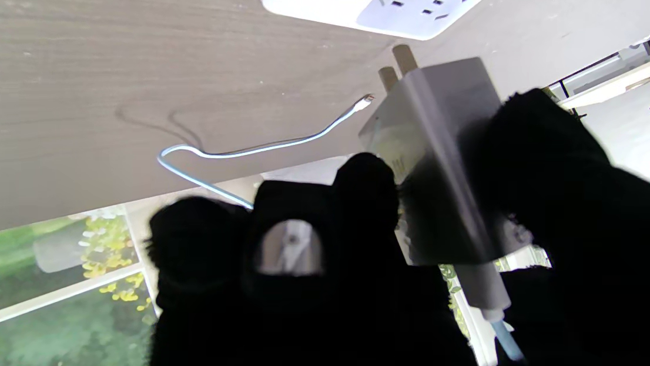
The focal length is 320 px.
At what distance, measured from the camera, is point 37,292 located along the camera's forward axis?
367 millimetres

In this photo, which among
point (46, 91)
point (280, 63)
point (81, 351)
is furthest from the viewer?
point (81, 351)

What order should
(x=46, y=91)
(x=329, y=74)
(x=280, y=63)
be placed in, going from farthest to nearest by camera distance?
(x=329, y=74) > (x=280, y=63) > (x=46, y=91)

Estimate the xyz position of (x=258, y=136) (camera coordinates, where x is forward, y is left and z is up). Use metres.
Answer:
(0.331, 0.068, 0.047)

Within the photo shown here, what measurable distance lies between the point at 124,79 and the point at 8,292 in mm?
355

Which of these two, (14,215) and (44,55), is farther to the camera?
(14,215)

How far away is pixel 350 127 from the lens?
433 millimetres

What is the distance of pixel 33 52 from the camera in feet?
0.423

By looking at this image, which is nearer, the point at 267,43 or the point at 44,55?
the point at 44,55

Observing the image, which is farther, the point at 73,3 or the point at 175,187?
the point at 175,187

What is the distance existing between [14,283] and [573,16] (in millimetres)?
665

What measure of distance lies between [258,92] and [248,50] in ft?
0.183

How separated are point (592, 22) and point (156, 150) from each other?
0.481m

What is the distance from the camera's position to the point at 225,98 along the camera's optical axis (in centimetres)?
22.6

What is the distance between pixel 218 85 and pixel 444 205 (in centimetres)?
17.1

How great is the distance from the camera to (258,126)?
30.4 centimetres

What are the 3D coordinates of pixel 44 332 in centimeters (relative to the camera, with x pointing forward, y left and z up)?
(36.4, 32.1, -17.0)

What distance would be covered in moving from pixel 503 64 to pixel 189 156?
385mm

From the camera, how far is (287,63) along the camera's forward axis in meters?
0.212

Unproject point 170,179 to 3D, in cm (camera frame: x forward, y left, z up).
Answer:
(36.2, 17.4, 0.4)

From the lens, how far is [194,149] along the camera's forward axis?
30.1 cm

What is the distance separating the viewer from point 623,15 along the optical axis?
375 millimetres

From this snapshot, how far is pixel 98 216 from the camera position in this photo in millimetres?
411
